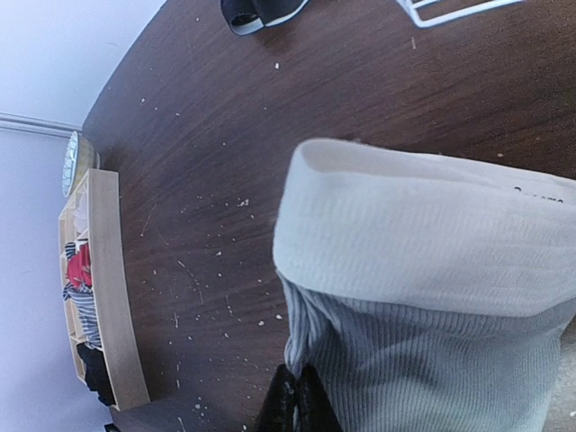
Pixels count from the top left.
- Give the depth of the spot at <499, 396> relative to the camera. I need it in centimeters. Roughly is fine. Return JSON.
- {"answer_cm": 9}
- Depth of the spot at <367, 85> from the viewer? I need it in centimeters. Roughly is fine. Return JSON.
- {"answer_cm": 18}
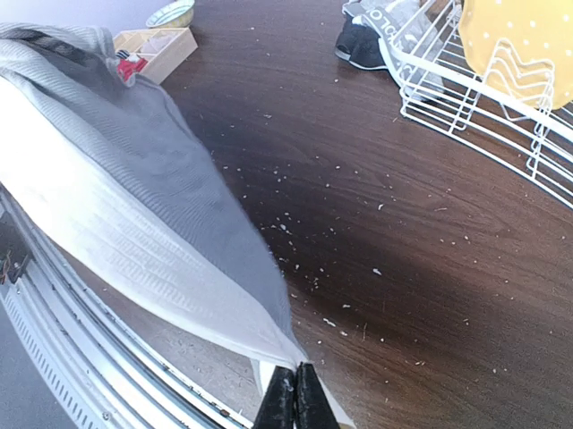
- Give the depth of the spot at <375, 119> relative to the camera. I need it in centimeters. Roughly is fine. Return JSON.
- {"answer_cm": 36}
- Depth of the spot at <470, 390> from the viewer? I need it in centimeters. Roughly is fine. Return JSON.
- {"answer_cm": 20}
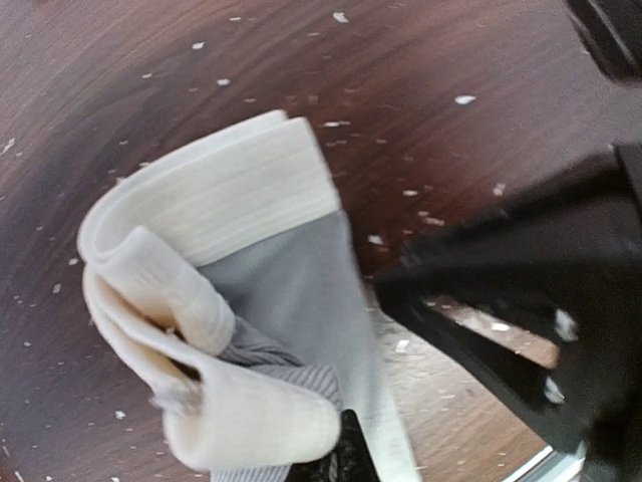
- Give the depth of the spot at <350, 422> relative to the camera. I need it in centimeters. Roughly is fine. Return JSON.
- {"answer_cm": 8}
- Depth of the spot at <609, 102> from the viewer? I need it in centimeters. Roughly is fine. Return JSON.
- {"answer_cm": 14}
